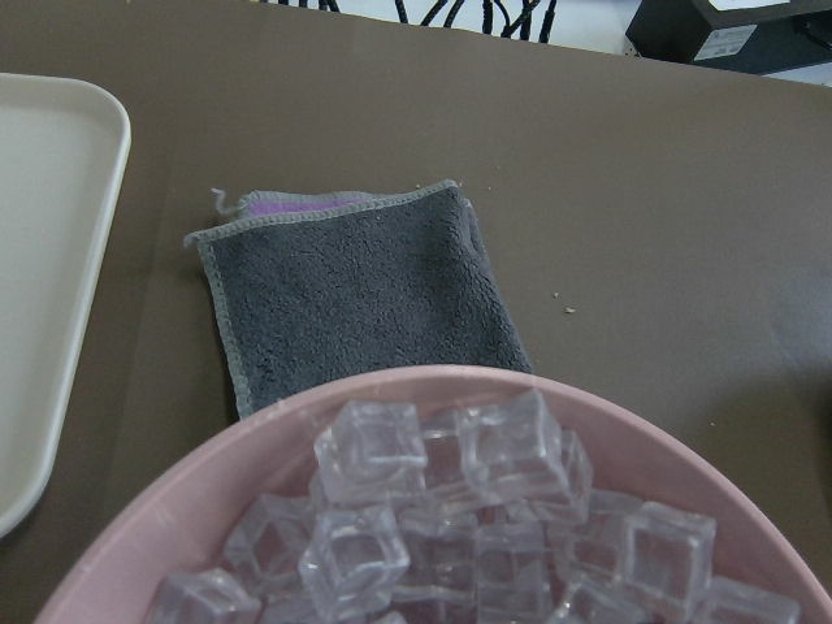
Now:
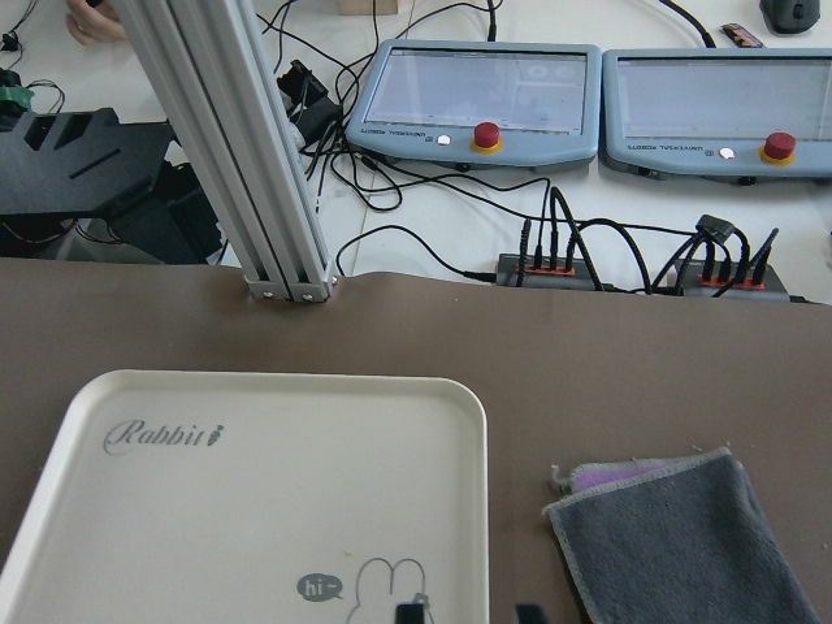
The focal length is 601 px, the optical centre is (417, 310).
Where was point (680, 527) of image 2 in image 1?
[378, 266]
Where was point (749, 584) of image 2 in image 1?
[453, 329]
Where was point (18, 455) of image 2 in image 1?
out of view
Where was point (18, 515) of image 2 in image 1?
out of view
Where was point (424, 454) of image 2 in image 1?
[34, 178]
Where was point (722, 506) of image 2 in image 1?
[434, 242]
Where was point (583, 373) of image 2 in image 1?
[290, 98]
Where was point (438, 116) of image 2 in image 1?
out of view
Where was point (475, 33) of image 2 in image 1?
out of view
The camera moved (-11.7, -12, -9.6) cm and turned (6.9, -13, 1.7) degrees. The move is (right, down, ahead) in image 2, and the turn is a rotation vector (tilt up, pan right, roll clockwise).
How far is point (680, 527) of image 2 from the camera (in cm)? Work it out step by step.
Match in image 1: (378, 266)
Lens distortion: small
With the camera's turn undone = (378, 266) rotated by (-6.9, 13, -1.7) degrees = (515, 338)
Parallax in y = 338 - 527 = -189 px
Pixels from centre = 338 - 310 = 28 px
Depth = (focal length · move down - pixels from centre · move ahead) / parallax = (601 · (-12) - 28 · (-9.6)) / (-189) = (-7212 - (-268.8)) / (-189) = -6943.2 / (-189) = 36.7 cm
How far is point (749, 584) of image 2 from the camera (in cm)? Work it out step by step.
Match in image 1: (453, 329)
Lens distortion: small
With the camera's turn undone = (453, 329) rotated by (-6.9, 13, -1.7) degrees = (597, 401)
Parallax in y = 401 - 584 = -183 px
Pixels from centre = 401 - 310 = 91 px
Depth = (focal length · move down - pixels from centre · move ahead) / parallax = (601 · (-12) - 91 · (-9.6)) / (-183) = (-7212 - (-873.6)) / (-183) = -6338.4 / (-183) = 34.6 cm
